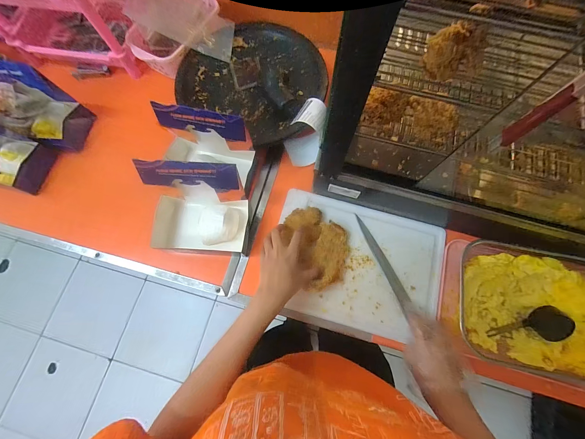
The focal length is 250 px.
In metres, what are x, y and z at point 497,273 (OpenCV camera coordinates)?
(0.398, 0.105, 0.490)

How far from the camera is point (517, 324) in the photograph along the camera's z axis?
48.1 centimetres

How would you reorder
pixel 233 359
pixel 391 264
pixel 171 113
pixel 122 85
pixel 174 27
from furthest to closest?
pixel 122 85 → pixel 174 27 → pixel 391 264 → pixel 171 113 → pixel 233 359

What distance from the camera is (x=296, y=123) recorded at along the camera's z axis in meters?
0.553

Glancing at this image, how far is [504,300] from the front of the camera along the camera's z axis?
497 mm

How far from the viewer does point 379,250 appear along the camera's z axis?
0.527 metres

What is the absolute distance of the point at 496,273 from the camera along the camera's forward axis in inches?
19.28

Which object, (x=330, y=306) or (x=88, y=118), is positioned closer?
(x=330, y=306)

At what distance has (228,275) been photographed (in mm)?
524

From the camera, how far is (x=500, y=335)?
479mm

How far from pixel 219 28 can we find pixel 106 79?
350 millimetres

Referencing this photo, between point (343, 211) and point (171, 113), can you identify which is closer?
point (171, 113)

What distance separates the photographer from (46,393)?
1364mm

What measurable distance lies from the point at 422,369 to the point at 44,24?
4.289ft

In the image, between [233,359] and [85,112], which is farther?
[85,112]

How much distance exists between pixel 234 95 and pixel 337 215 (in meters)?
0.393

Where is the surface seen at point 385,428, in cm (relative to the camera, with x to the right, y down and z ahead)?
(8.4, 18.9, 22.8)

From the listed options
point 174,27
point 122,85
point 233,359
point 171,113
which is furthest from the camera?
point 122,85

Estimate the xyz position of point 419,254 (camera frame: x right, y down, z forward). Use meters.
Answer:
(0.264, 0.073, 0.524)

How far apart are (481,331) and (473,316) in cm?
2.8

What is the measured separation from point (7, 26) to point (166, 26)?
1.450 feet

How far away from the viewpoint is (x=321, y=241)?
0.513 meters

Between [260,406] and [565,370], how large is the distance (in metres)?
0.556
